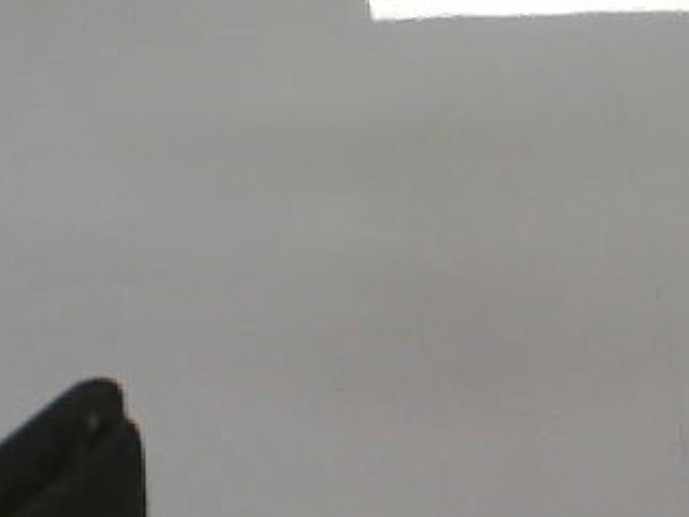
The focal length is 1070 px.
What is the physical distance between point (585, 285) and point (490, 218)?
41mm

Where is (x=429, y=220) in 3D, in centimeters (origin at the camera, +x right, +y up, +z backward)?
(2.9, 1.3, -37.3)

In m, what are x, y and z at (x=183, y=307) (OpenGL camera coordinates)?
(-0.056, -0.017, -0.391)

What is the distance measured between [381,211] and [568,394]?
3.61 inches

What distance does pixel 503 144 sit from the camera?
365 millimetres

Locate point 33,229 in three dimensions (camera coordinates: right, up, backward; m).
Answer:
(-0.108, 0.011, -0.392)

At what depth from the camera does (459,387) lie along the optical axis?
382mm

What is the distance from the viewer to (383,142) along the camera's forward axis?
1.216 feet

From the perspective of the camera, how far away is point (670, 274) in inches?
14.32

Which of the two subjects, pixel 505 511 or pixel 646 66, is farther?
pixel 505 511

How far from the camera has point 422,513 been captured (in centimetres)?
39.1

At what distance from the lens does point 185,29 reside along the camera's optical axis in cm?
37.4

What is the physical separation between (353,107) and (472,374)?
10.3 cm

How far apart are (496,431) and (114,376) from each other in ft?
0.450

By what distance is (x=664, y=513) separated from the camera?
37.8 cm

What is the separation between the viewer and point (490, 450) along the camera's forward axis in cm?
38.4

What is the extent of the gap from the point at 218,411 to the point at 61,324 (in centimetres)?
6.3

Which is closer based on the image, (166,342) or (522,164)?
(522,164)

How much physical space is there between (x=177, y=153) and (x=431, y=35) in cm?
9.8

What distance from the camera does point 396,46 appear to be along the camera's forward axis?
1.196 ft
